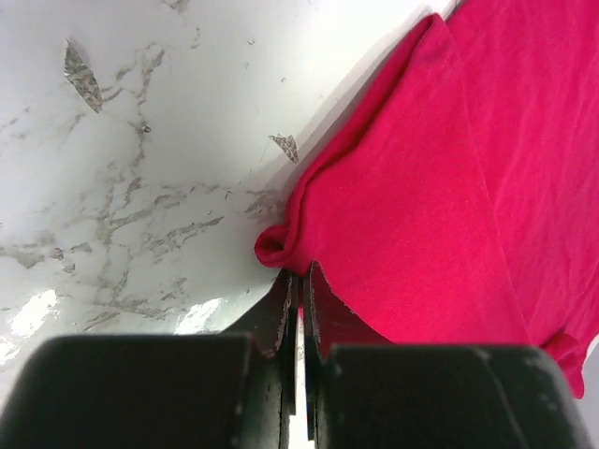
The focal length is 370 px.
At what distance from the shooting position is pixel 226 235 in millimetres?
129

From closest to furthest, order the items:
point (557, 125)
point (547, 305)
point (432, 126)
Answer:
point (432, 126) < point (557, 125) < point (547, 305)

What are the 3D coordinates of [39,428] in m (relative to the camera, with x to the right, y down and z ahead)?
(-0.021, 0.016, 0.029)

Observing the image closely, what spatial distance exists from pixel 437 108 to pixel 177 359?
165 millimetres

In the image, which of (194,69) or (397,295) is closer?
(194,69)

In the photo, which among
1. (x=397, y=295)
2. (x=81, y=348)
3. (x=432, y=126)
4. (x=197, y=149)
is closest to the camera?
(x=81, y=348)

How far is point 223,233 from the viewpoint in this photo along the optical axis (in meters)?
0.128

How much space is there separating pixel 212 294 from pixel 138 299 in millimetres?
26

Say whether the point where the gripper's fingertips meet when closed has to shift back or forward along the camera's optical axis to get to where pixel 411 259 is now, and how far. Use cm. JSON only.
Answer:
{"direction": "forward", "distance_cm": 4.1}

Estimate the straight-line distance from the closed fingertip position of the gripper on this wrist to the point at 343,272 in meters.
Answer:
0.025

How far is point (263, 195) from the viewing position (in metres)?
0.132

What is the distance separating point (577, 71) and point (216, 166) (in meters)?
0.243

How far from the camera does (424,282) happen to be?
0.204 meters

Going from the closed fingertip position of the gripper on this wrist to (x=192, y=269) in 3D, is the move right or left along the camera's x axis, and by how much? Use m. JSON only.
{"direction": "left", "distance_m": 0.037}

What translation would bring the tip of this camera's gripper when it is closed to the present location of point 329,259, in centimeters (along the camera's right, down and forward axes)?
(1.2, -0.4, 0.9)

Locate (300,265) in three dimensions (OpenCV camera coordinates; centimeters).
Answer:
(-0.2, 1.5, 14.3)

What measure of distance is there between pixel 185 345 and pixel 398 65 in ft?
0.466

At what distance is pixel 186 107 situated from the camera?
4.18 inches

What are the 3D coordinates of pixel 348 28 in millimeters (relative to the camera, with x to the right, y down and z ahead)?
(15, -69, 127)

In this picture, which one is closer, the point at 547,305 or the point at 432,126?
the point at 432,126

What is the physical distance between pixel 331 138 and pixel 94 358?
0.120 meters

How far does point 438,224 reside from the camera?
0.638 feet

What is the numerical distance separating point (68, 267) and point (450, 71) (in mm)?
165

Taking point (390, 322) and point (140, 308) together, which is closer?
point (140, 308)

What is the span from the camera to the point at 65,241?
10.0 cm

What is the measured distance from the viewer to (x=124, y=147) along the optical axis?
0.329 ft

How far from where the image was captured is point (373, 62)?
139 mm
